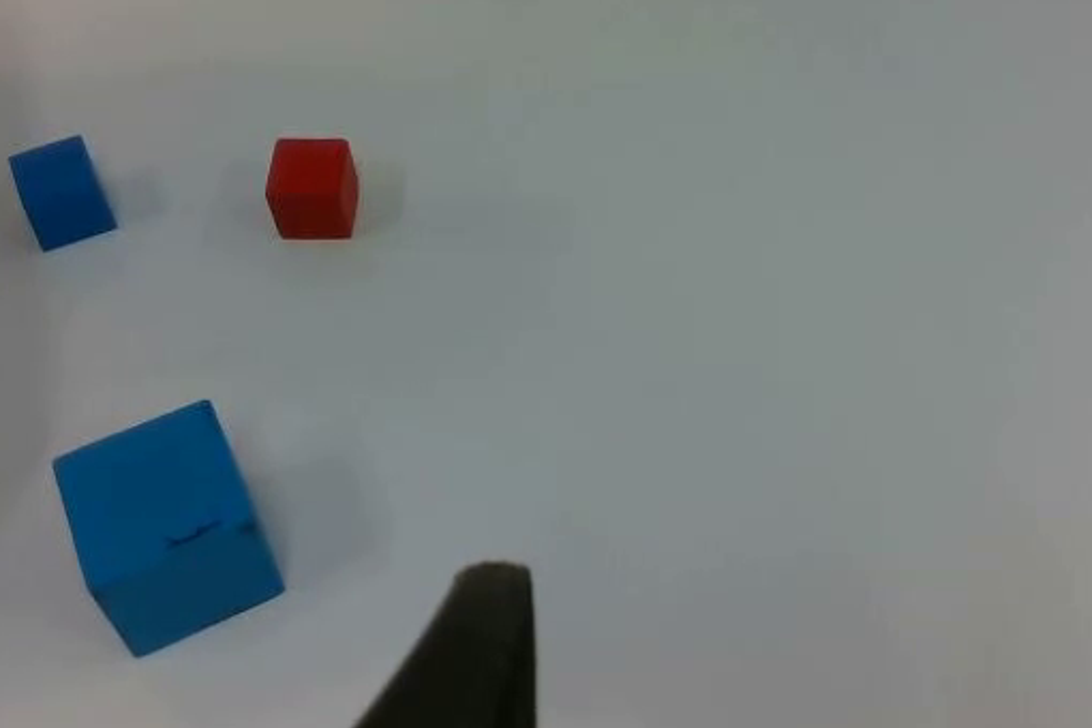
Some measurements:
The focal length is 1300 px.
<question>How wide is the small red cube seen at x=309, y=187, so I know how far to open the claw? Give it in mm.</question>
<answer>36 mm</answer>
<question>Does the small blue cube seen at x=65, y=191 fit in 60 mm of space side to side? Yes or no?</question>
<answer>yes</answer>
<question>please estimate depth for the big blue cube seen at x=165, y=527
Give it in mm.</question>
<answer>384 mm</answer>
<question>What depth would a depth sensor at the camera report for the small red cube seen at x=309, y=187? Give it in mm.</question>
<answer>502 mm</answer>
